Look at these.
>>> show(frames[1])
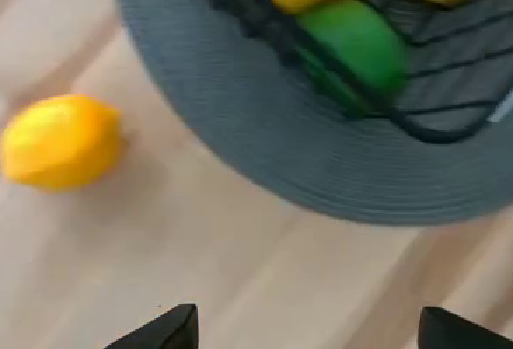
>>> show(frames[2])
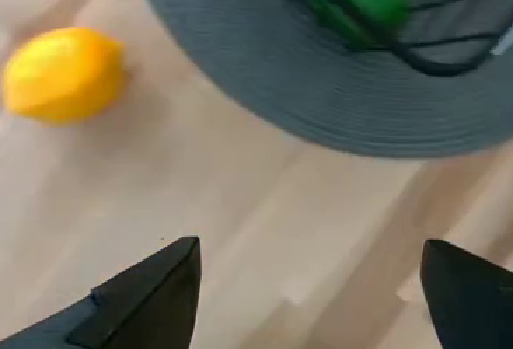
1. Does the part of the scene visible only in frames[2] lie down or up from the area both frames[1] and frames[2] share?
down
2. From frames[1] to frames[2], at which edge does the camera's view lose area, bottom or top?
top
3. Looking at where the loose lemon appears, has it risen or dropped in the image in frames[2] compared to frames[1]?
risen
